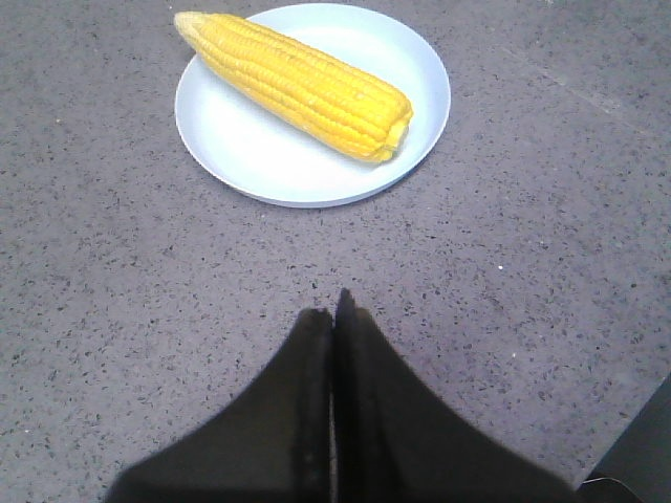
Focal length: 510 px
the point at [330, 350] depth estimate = 0.109 m
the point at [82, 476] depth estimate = 0.245 m
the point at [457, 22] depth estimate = 0.409 m
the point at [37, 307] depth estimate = 0.292 m
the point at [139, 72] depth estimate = 0.393 m
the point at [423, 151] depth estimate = 0.324 m
